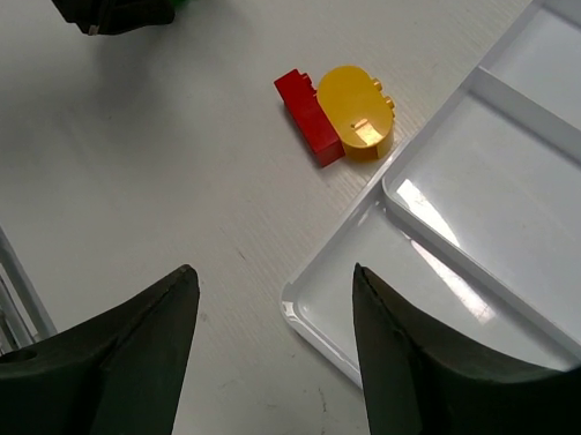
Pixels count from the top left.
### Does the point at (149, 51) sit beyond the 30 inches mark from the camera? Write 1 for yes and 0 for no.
0

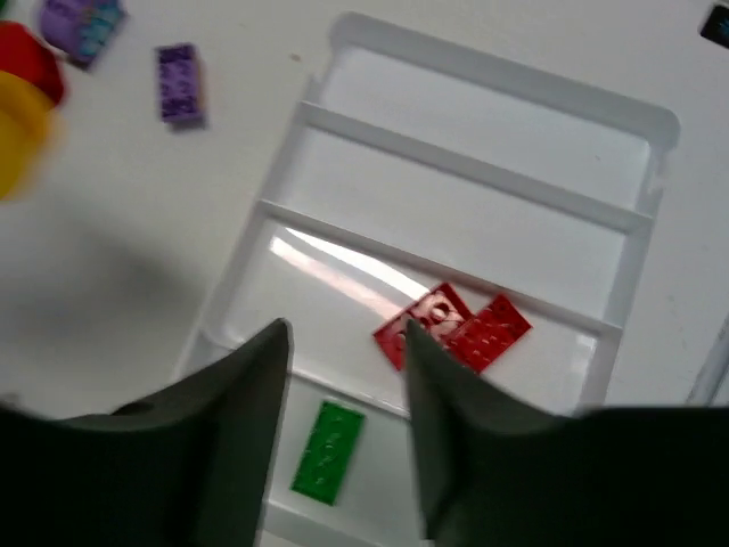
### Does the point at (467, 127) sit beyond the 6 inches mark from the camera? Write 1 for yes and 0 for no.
1

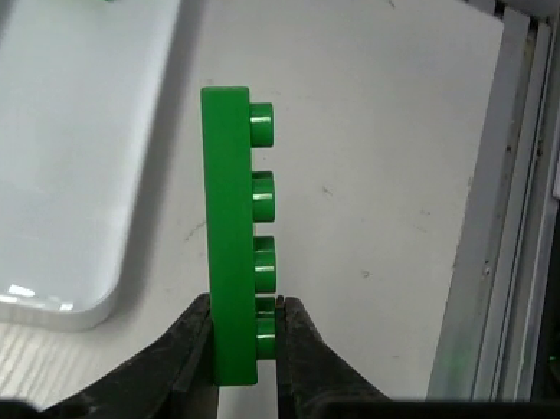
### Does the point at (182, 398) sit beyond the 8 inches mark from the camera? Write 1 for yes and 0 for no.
0

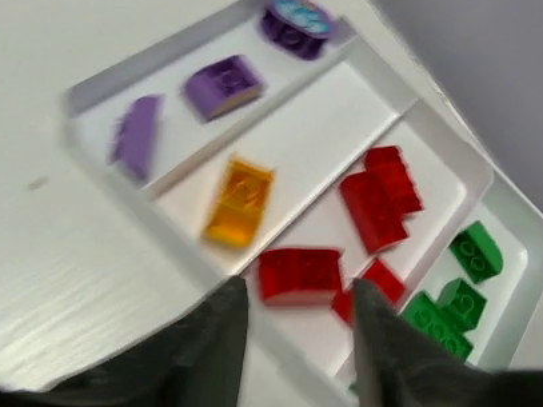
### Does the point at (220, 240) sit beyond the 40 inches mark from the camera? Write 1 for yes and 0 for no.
0

